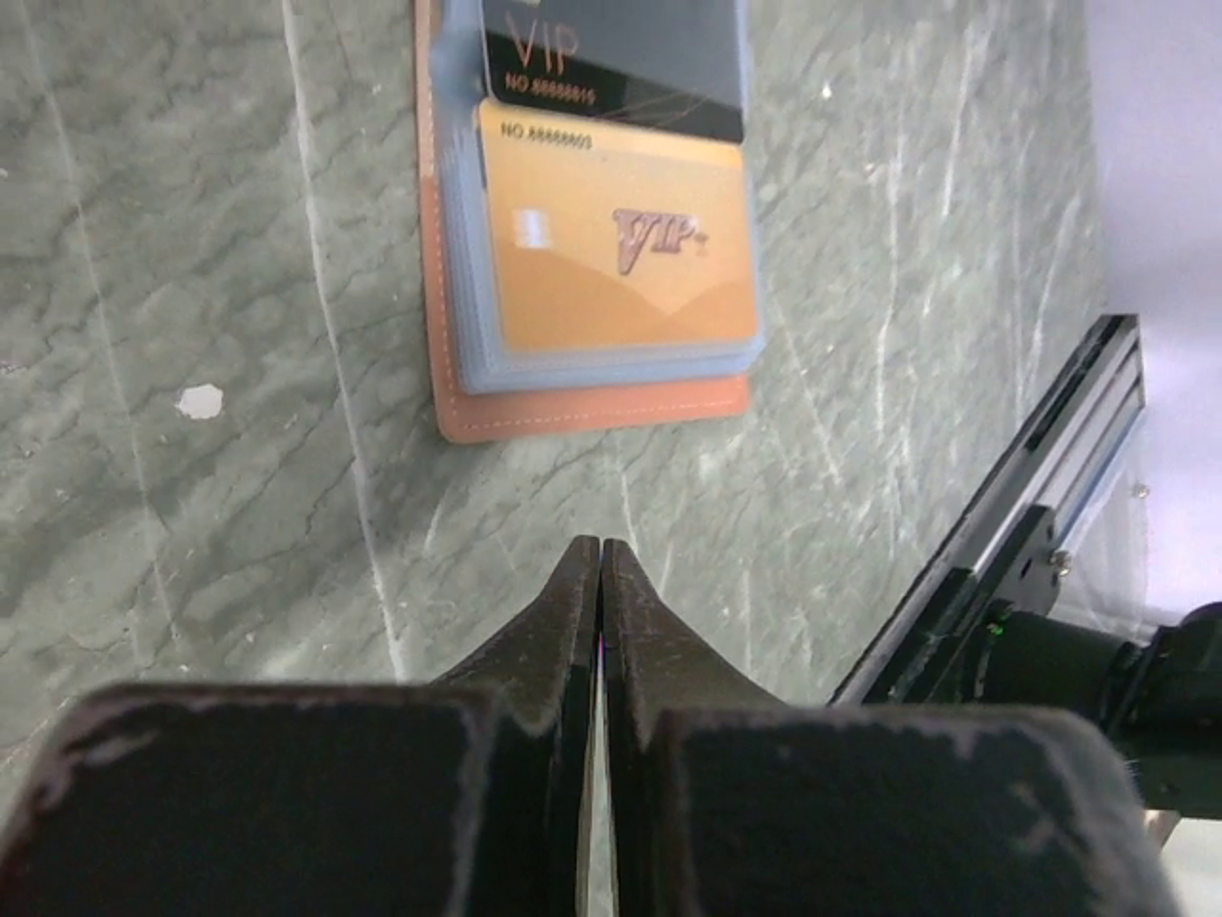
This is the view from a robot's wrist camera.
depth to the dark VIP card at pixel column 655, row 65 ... 19 centimetres.
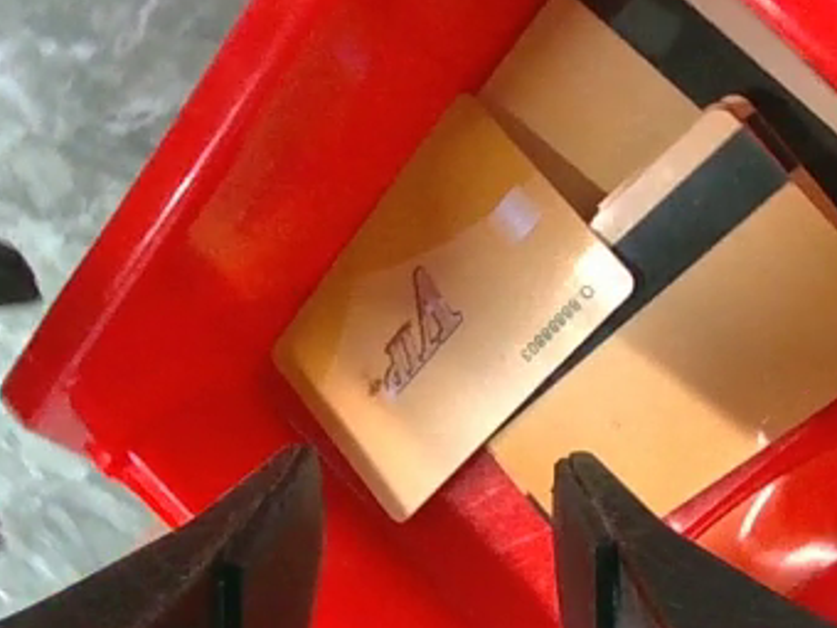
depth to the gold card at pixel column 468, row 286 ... 20 centimetres.
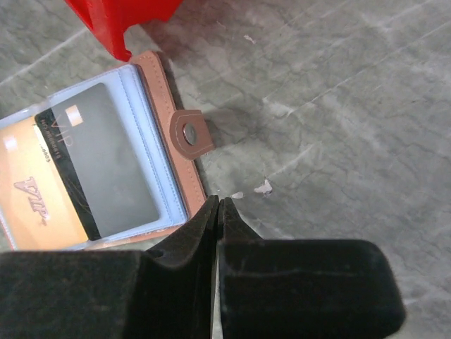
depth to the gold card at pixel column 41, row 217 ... 18 centimetres.
